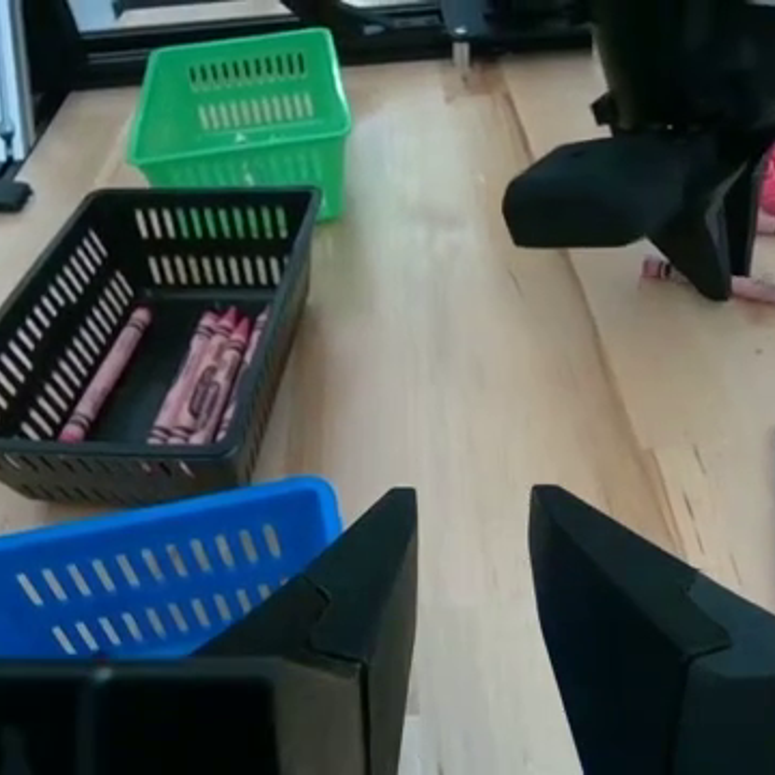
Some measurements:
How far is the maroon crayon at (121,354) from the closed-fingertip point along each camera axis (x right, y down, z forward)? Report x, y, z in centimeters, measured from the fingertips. (-14.2, -3.5, 20.3)
